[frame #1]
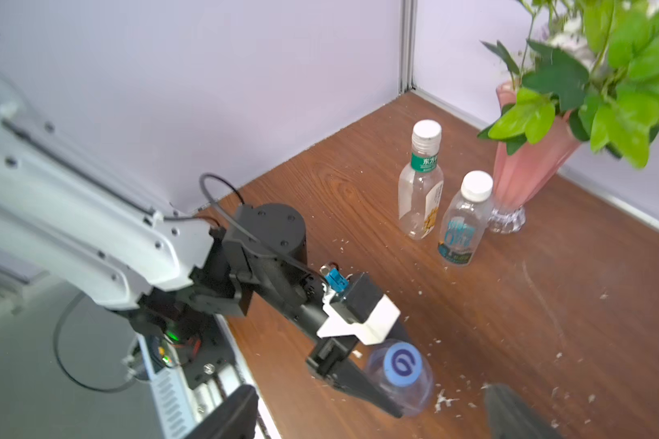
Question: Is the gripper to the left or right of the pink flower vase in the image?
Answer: Left.

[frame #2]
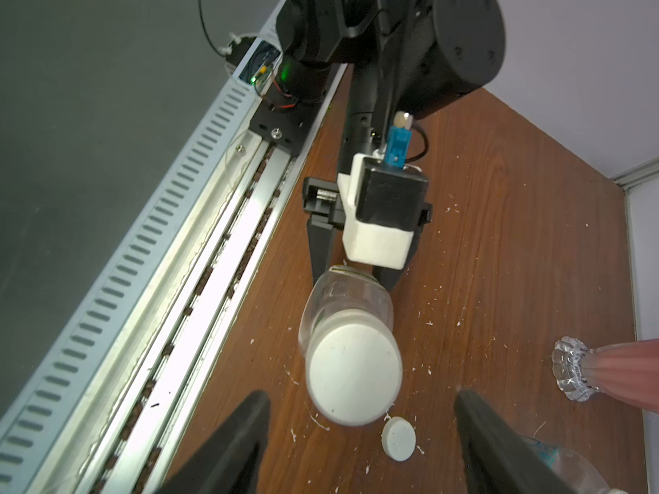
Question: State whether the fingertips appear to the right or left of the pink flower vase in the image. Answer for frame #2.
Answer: Left.

